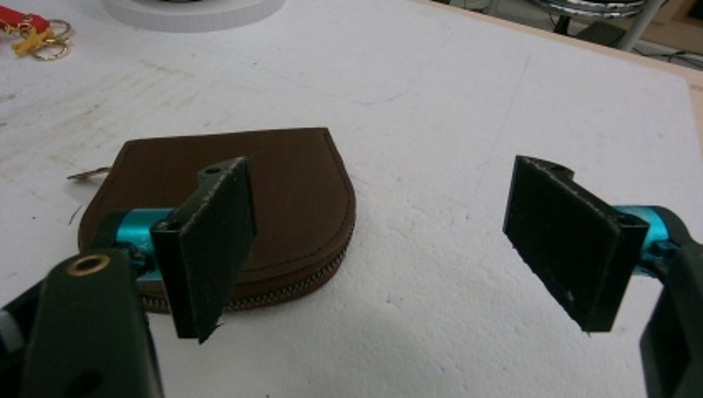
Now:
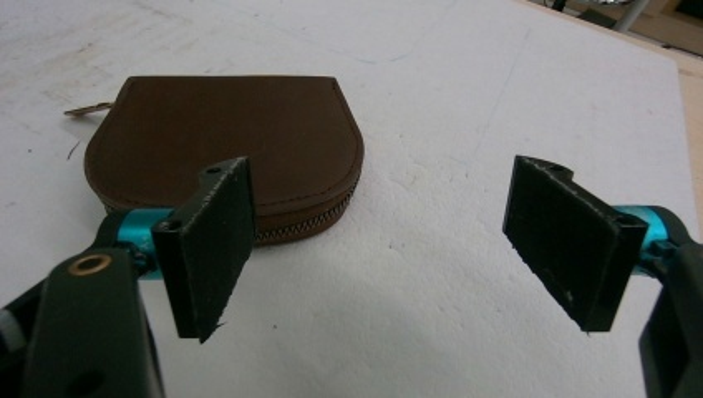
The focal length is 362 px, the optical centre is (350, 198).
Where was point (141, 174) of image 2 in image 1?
hidden
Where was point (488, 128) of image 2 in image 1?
[488, 165]
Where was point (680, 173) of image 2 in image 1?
[698, 201]
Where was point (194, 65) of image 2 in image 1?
[194, 119]
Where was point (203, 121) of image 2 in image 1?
[194, 184]
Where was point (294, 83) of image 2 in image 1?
[286, 137]
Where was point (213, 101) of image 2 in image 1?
[205, 162]
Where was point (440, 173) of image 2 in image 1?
[439, 217]
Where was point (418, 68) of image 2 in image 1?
[415, 106]
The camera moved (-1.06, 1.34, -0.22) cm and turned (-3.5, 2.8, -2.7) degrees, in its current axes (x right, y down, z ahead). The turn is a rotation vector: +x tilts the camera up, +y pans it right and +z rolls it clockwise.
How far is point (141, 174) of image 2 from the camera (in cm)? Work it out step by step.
Match in image 1: hidden, so can't triangulate
Depth by eye ≈ 12.7 cm
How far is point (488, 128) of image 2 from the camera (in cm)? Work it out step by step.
Match in image 1: (488, 165)
Lens distortion: small
With the camera's turn undone = (488, 165) rotated by (3.5, -2.8, 2.7) degrees = (471, 149)
Parallax in y = 149 - 128 = 21 px
Pixels from centre = 149 - 198 = -49 px
Depth = (focal length × move down - pixels from centre × move ahead) / parallax = (362 × 1.34 - (-49) × (-0.22)) / 21 = (485.08 - 10.78) / 21 = 474.3 / 21 = 22.6 cm
